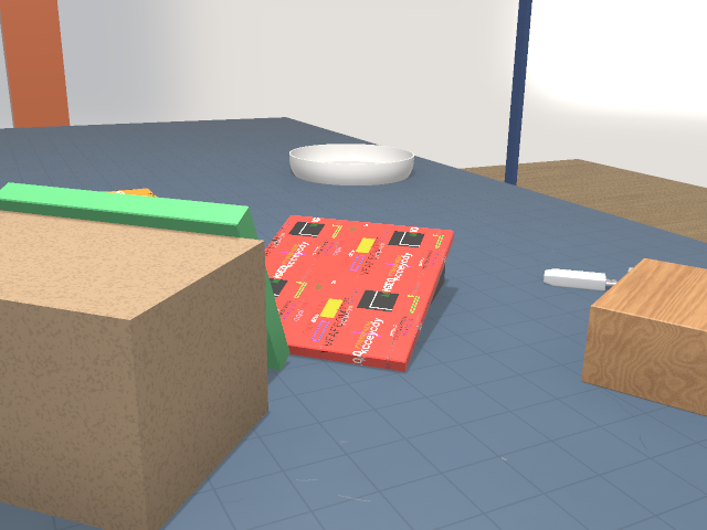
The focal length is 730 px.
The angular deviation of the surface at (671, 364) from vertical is 0°.
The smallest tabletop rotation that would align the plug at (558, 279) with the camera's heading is 75°.
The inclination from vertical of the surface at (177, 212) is 62°.
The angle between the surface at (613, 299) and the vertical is 90°.
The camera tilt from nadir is 72°.
